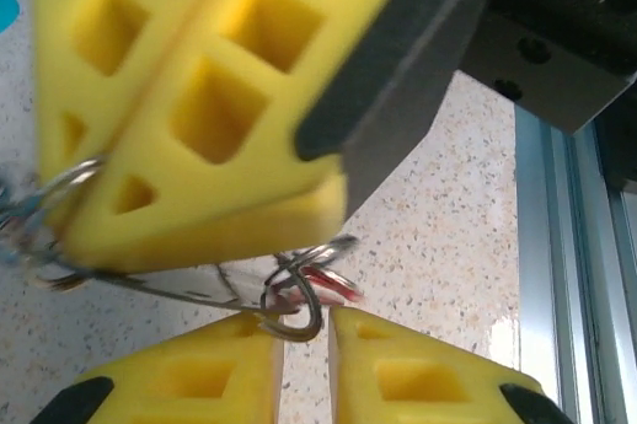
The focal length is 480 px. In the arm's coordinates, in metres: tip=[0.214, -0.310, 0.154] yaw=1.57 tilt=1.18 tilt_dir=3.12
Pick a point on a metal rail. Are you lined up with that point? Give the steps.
Metal rail: pixel (595, 268)
Spot straight below the gripper: (306, 332)
Offset right in the image ≈ 0.167 m
Offset up in the image ≈ 0.093 m
Image right, in the arm's axes = (cos(yaw), sin(yaw)) = (cos(1.57), sin(1.57)) = (0.001, 1.000)
Image up, in the arm's axes = (-sin(yaw), cos(yaw)) = (-1.000, 0.001)
Move = offset right × image right + offset up × image up = 0.167 × (0.001, 1.000) + 0.093 × (-1.000, 0.001) = (-0.093, 0.167) m
Target = tip + move = (0.214, -0.310) + (-0.093, 0.167) = (0.121, -0.143) m
Distance to move = √((-0.093)² + 0.167²) = 0.191 m
Lined up (within 0.02 m)? 0.191 ≥ 0.02, so no
